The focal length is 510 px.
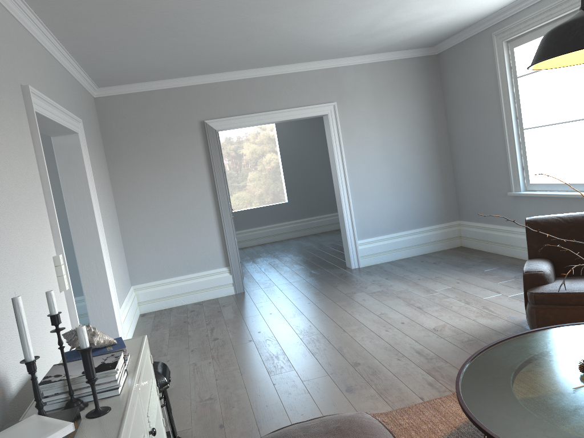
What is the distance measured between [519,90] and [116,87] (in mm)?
4552

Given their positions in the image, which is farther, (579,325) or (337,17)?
(337,17)

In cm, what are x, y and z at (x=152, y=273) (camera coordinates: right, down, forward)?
(-172, 71, 622)

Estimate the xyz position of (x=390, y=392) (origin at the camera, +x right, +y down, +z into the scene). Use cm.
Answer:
(61, 108, 311)

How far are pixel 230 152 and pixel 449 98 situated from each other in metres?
6.94

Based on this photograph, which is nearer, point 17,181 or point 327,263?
point 17,181

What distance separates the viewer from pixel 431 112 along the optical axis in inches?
271

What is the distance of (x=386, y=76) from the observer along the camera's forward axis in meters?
6.72

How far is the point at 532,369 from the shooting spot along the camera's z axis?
206cm

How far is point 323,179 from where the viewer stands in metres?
10.8

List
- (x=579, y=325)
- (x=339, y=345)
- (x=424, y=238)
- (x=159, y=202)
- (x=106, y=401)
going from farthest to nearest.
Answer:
(x=424, y=238), (x=159, y=202), (x=339, y=345), (x=579, y=325), (x=106, y=401)

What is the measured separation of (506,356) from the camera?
2.22 metres

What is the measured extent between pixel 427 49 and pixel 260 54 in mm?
2509

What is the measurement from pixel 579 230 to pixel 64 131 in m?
4.09

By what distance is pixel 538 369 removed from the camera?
2.05 meters

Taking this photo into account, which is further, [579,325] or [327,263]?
[327,263]

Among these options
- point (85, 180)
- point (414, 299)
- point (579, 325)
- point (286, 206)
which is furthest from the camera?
point (286, 206)

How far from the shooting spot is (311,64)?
6452mm

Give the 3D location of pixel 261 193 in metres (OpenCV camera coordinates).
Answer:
(-0.78, -0.58, 12.89)

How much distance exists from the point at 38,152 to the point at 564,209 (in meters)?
4.72

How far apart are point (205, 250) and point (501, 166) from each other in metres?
3.71

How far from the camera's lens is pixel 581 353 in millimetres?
2125

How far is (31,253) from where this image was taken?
2.64 meters
